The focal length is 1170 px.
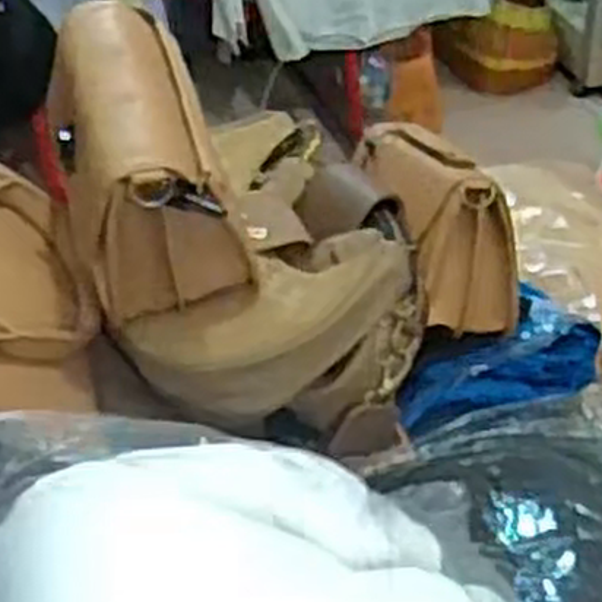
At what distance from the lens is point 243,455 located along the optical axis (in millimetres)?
575

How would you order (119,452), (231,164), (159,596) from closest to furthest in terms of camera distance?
(159,596)
(119,452)
(231,164)

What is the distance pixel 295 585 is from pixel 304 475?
0.06 meters

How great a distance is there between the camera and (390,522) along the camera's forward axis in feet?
1.90

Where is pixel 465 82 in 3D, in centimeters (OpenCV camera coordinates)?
(40.8, -54.1, 287.1)

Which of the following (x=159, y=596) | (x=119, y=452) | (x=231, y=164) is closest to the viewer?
(x=159, y=596)

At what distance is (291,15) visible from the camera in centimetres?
236.4

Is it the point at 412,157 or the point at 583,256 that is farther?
the point at 583,256

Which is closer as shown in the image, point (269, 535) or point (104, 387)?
point (269, 535)

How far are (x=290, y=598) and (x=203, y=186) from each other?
236 mm

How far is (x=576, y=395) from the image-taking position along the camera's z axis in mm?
855

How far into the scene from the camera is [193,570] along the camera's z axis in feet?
1.70

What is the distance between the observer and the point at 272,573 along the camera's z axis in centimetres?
53.1

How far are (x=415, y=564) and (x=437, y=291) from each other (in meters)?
0.28

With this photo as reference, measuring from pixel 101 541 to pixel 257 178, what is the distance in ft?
1.29

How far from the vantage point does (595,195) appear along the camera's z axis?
1.03 metres

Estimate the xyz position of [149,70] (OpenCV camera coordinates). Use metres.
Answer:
(-0.094, -0.143, 0.721)

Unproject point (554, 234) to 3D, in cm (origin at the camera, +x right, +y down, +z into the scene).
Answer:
(21.4, -5.6, 98.5)

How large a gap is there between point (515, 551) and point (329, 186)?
0.944ft

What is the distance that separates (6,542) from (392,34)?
2.06m

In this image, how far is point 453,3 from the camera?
245.2cm

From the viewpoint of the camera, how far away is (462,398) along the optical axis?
2.648 feet

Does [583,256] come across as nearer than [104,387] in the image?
No
